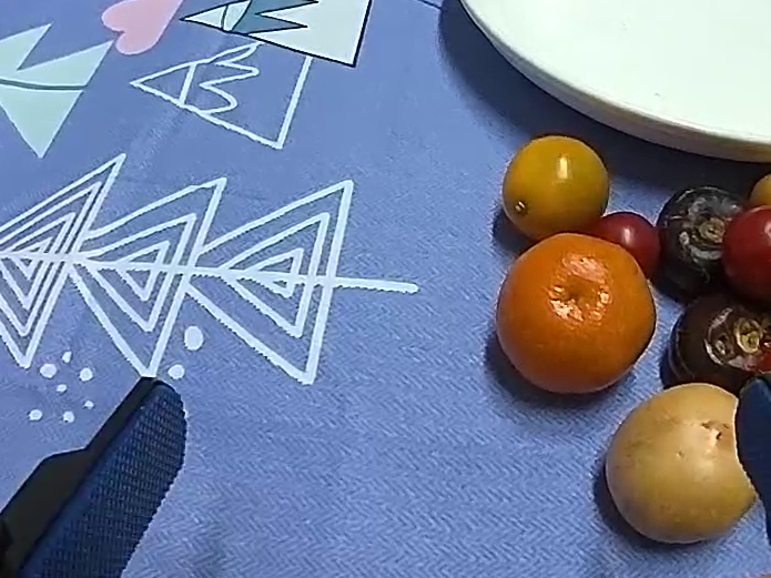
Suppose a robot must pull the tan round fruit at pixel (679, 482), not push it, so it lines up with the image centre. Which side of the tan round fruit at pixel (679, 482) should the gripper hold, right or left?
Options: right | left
left
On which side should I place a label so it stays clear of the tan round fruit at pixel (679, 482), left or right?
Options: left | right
left
